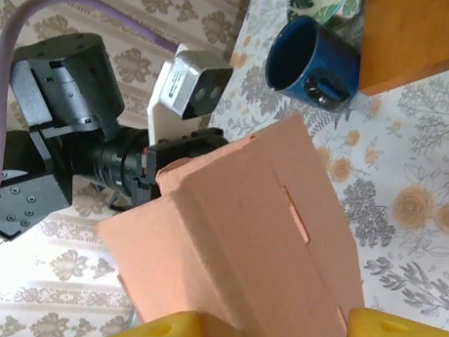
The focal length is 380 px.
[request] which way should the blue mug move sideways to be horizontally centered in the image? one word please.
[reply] left
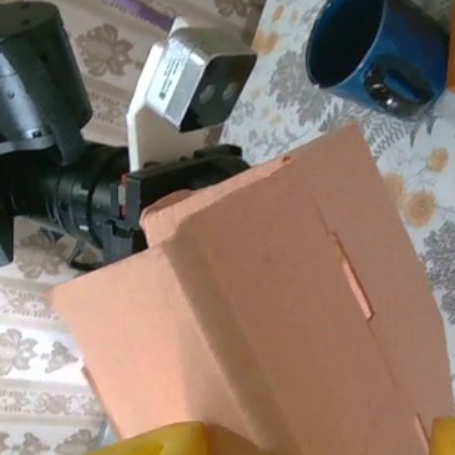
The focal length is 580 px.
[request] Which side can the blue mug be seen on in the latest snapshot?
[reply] right
